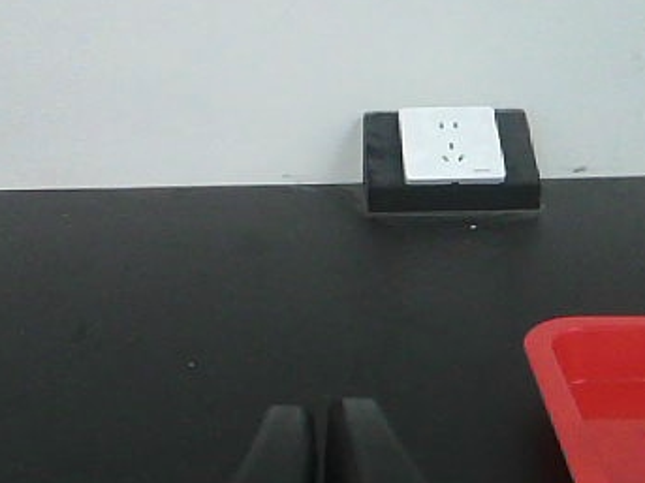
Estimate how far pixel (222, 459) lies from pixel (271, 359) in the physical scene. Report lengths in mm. 103 millimetres or so.
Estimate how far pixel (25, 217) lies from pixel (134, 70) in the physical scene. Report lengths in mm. 163 millimetres or so.
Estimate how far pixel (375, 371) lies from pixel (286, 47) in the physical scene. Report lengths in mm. 392 millimetres or so.
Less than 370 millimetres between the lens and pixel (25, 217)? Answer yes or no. No
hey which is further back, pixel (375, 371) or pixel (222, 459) The farther one is pixel (375, 371).
